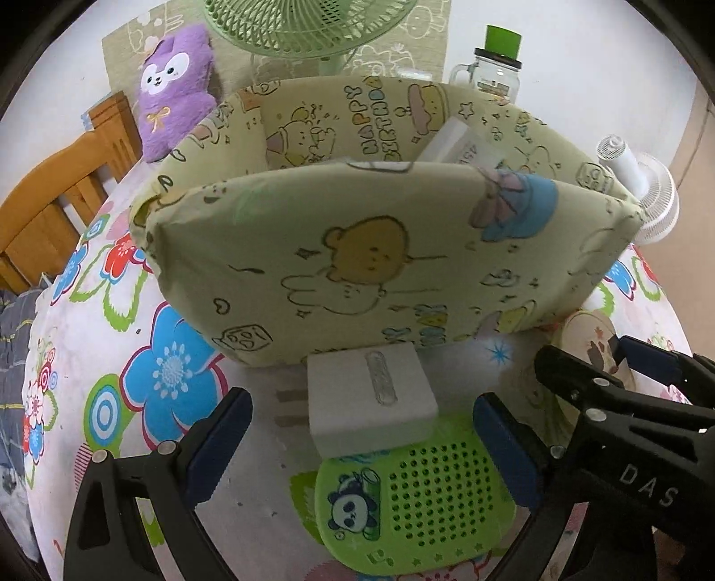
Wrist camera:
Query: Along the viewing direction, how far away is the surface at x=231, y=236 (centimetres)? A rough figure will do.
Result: It's roughly 5 centimetres from the lens.
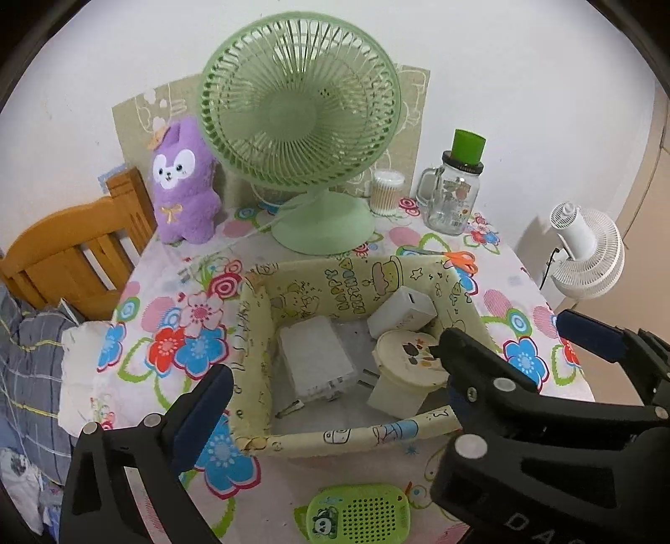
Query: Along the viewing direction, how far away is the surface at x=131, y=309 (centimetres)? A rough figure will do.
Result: It's roughly 30 centimetres from the lens.
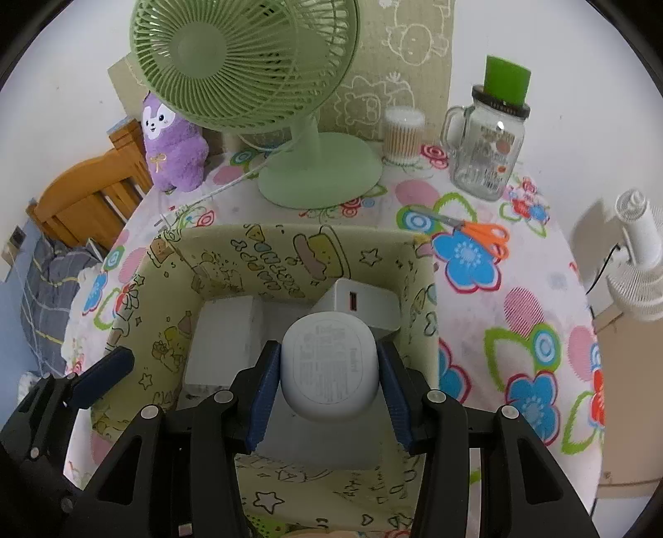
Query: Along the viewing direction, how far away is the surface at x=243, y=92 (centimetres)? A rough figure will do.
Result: It's roughly 14 centimetres from the lens.
